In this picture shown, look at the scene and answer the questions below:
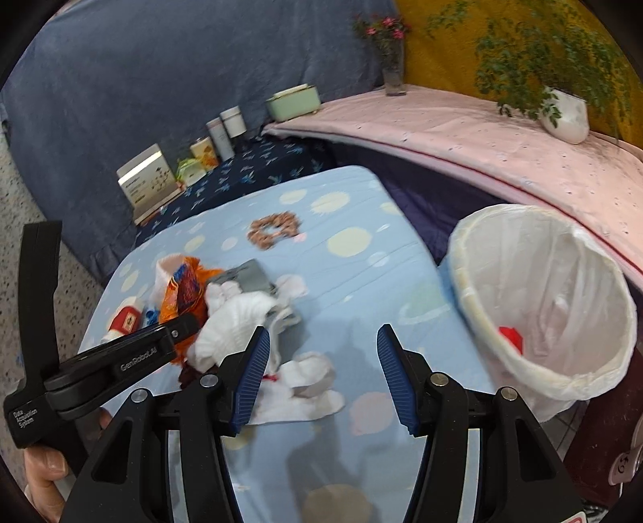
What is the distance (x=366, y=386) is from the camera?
0.592ft

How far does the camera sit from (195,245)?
405mm

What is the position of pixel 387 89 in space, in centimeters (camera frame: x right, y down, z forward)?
(28.5, -80.3, 87.0)

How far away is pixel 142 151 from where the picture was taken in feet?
2.328

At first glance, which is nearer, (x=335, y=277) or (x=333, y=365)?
(x=333, y=365)

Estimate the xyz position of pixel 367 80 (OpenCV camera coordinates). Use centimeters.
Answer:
(22.1, -94.1, 95.6)

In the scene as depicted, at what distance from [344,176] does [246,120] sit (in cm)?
72.8

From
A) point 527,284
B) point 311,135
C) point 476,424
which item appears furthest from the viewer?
point 311,135

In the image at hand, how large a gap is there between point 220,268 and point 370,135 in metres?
0.406

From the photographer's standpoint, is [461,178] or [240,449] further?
[461,178]

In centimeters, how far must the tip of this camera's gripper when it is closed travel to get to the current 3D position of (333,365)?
8.4

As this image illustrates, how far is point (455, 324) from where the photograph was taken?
19.4cm

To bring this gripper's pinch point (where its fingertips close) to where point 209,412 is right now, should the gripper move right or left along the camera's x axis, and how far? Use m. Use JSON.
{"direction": "left", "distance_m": 0.036}

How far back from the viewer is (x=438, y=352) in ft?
0.596

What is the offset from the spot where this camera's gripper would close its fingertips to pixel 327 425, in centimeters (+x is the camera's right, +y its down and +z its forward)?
(0.2, 8.2, 3.7)

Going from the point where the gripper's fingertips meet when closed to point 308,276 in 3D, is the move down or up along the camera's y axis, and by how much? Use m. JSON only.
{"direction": "up", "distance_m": 0.030}

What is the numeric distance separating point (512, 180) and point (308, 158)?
2.108 ft

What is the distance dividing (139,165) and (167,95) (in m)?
0.294

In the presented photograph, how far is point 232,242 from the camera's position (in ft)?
1.235

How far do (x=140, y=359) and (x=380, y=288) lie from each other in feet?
0.693

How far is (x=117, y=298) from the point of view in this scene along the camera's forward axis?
38.8 cm

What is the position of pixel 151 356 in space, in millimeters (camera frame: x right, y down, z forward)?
(-93, 46, 105)

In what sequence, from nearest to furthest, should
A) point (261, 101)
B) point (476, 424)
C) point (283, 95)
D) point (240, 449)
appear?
point (476, 424)
point (240, 449)
point (283, 95)
point (261, 101)

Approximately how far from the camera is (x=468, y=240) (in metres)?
0.241

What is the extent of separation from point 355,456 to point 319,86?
123.1 centimetres

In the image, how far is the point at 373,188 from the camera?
15.11 inches

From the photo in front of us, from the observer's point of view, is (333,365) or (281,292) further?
(281,292)
